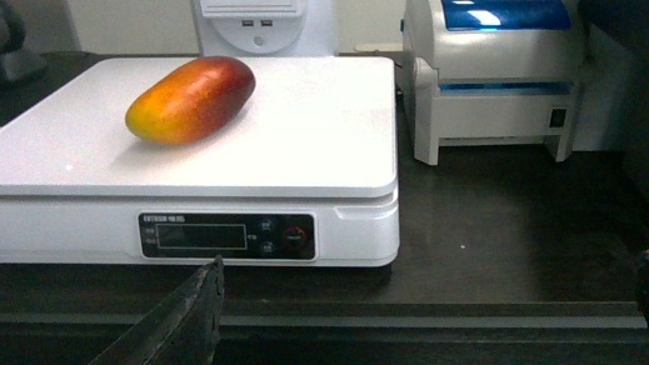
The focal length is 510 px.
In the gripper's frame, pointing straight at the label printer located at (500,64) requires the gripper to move down.
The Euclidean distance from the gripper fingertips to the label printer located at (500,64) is 43.1cm.
